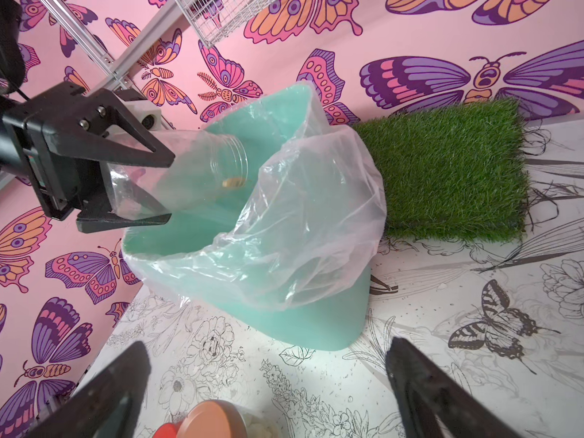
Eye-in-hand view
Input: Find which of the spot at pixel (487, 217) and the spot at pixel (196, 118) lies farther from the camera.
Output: the spot at pixel (196, 118)
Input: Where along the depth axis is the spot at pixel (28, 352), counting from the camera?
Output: approx. 21.1 in
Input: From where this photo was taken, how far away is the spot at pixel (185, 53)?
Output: approx. 22.0 in
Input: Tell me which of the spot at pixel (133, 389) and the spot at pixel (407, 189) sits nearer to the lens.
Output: the spot at pixel (133, 389)
